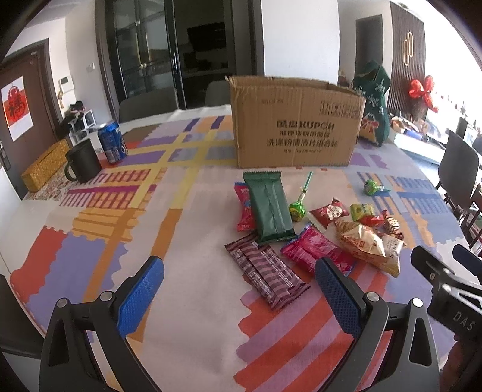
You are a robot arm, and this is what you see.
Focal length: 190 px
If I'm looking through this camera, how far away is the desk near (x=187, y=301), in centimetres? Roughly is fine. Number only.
17
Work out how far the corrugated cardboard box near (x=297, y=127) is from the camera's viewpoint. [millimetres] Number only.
266
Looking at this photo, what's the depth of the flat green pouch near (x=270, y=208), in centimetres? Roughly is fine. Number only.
22
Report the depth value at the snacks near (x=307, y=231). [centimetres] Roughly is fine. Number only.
21
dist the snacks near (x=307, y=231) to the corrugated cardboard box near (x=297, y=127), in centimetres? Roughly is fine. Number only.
17
